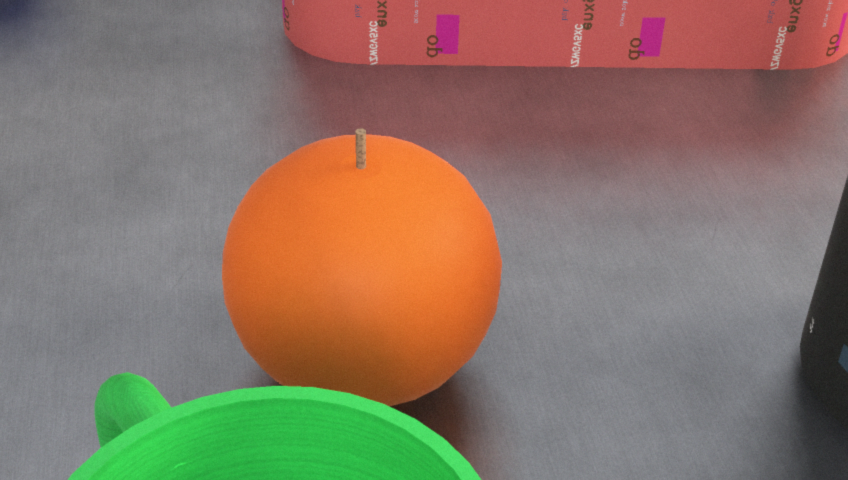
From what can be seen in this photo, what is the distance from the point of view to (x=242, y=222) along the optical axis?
30.4 centimetres

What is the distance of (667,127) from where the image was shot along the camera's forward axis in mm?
437

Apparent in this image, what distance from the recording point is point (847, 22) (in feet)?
1.53

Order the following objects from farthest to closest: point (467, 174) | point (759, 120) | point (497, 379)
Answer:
point (759, 120)
point (467, 174)
point (497, 379)

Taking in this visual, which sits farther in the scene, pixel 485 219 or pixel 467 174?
pixel 467 174

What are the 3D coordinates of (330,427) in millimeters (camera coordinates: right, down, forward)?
(-17, 34, 225)

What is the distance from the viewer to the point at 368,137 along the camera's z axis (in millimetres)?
316

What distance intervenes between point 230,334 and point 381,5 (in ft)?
0.51

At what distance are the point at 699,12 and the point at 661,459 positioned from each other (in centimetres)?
19.8

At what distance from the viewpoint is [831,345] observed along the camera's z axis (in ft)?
1.04

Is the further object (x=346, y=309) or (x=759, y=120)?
(x=759, y=120)

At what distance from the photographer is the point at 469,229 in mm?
301

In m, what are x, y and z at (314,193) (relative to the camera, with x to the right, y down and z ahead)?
(-0.026, -0.011, 0.295)

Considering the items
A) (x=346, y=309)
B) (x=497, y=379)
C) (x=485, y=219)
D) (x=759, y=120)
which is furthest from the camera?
(x=759, y=120)

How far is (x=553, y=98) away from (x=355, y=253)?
18.3 centimetres

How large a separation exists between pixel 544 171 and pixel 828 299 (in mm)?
122

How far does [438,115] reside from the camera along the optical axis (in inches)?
17.31

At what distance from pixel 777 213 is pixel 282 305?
18.4cm

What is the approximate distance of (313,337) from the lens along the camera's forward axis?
291mm

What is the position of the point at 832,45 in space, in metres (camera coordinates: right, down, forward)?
(0.154, -0.073, 0.468)

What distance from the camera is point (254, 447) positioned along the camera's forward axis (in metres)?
0.23

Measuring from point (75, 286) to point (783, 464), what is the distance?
0.20 meters

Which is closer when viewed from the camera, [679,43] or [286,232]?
[286,232]
